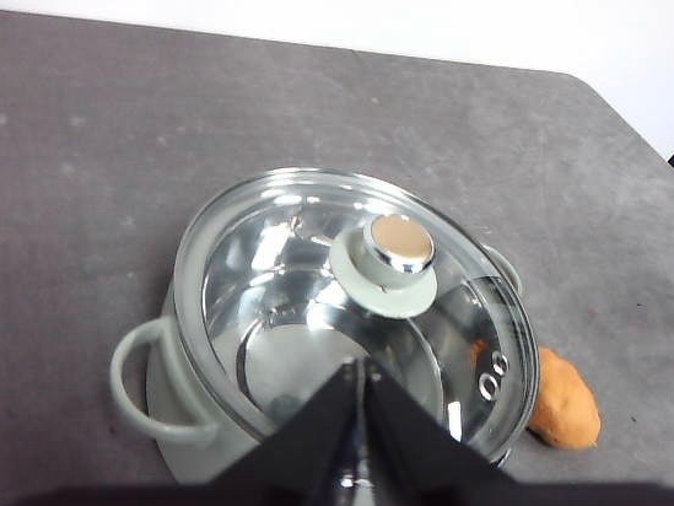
<question>Give me the range from the camera to pixel [85, 286]. A rough figure will do. Write numbers in words.</question>
<answer>Four hundred fifty-eight millimetres.</answer>
<question>I need to know which of pixel [30, 398] and pixel [512, 413] is farther from the camera.</question>
<answer>Pixel [30, 398].</answer>
<question>What depth would a depth sensor at the camera report for pixel [503, 176]? A rough figure will do. Write numbers in words.</question>
<answer>Seven hundred eighty-nine millimetres.</answer>
<question>Is pixel [554, 434] at less than 200 millimetres from the camera?</question>
<answer>No.</answer>
<question>what is distance between pixel [23, 387] and pixel [257, 316]
A rough figure will do. Write numbers in words.</question>
<answer>One hundred sixty-six millimetres.</answer>
<question>How far is pixel [503, 176] located from pixel [85, 286]? A rough figure will do. Write numbers in words.</question>
<answer>Five hundred sixty-seven millimetres.</answer>
<question>Depth reading at pixel [23, 387]? A rough figure will do. Write numbers in words.</question>
<answer>Three hundred ninety-one millimetres.</answer>
<question>How far does the camera sit from pixel [257, 316]? A rough figure will do. Write numbers in words.</question>
<answer>Four hundred fifty millimetres.</answer>
